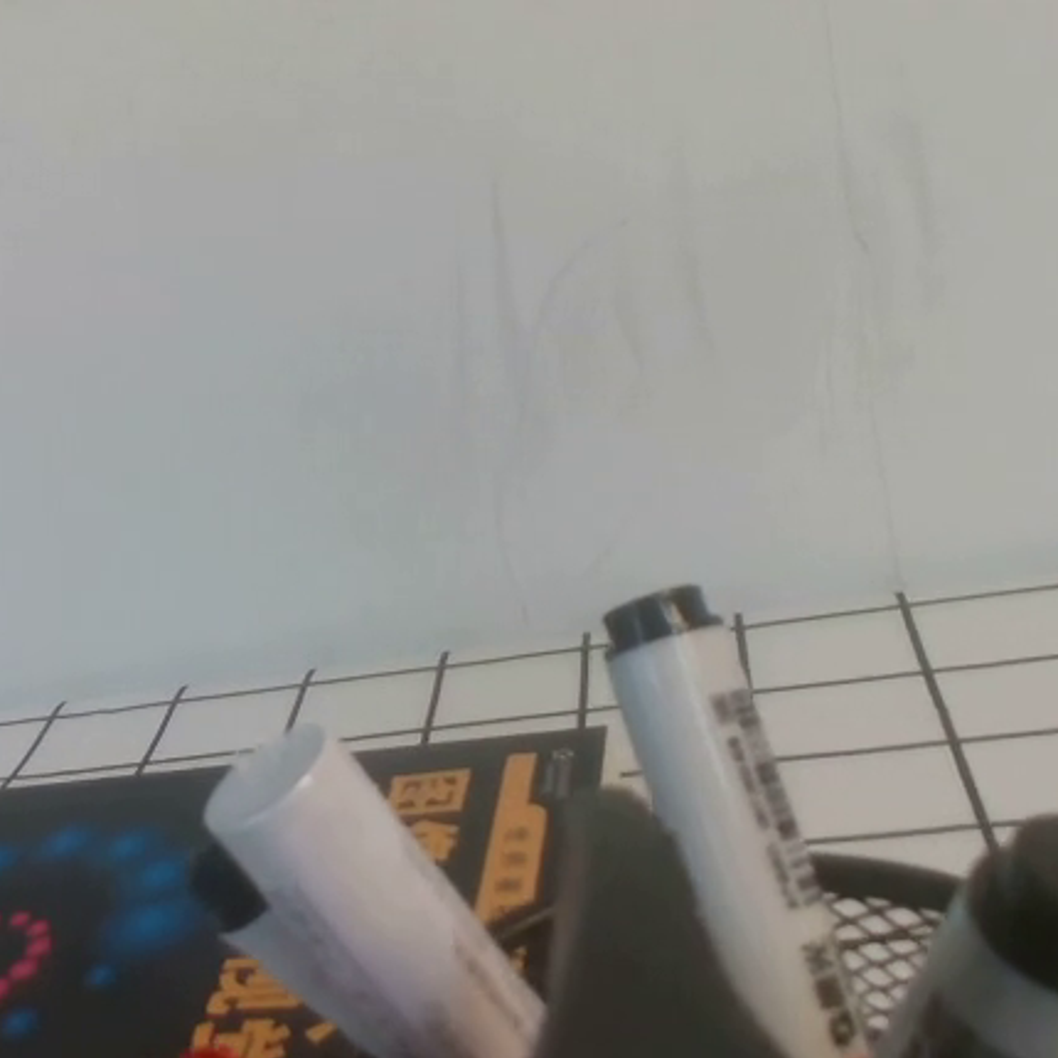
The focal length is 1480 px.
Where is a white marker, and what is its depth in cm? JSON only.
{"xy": [350, 886], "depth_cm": 14.2}
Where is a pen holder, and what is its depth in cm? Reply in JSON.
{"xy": [886, 904], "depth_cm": 19.0}
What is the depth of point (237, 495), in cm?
48.9
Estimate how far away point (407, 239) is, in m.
0.443
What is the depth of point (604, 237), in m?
0.432
